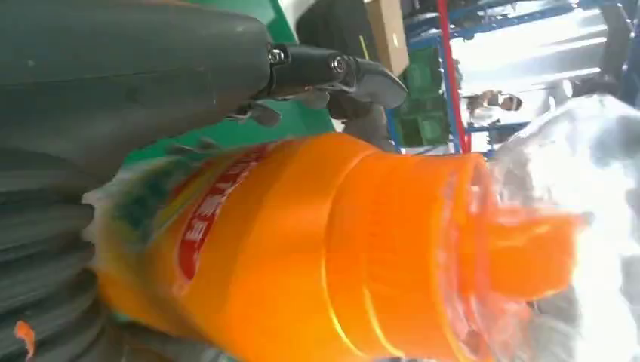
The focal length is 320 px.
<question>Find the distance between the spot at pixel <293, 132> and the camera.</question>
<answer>0.626 m</answer>
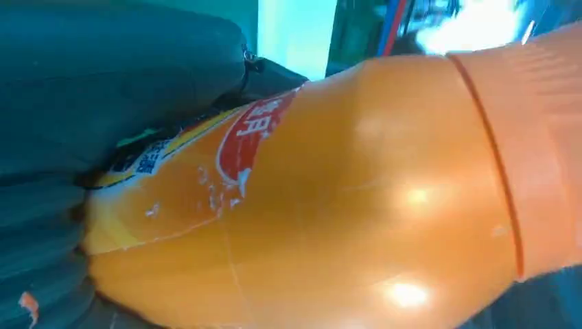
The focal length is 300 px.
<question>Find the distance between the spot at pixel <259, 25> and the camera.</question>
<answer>0.653 m</answer>
